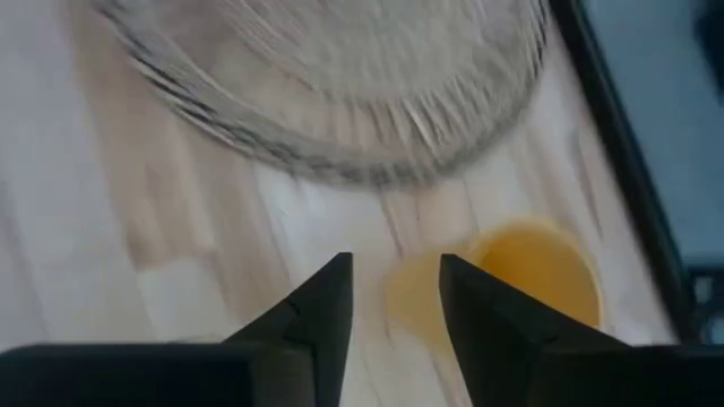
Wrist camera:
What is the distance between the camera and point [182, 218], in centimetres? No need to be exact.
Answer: 22 cm
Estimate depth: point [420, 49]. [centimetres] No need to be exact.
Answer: 30 cm
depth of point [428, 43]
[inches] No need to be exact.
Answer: 12 in
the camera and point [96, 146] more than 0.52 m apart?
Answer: no
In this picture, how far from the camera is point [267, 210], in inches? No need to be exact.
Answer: 9 in
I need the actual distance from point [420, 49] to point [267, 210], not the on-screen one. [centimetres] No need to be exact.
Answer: 18 cm
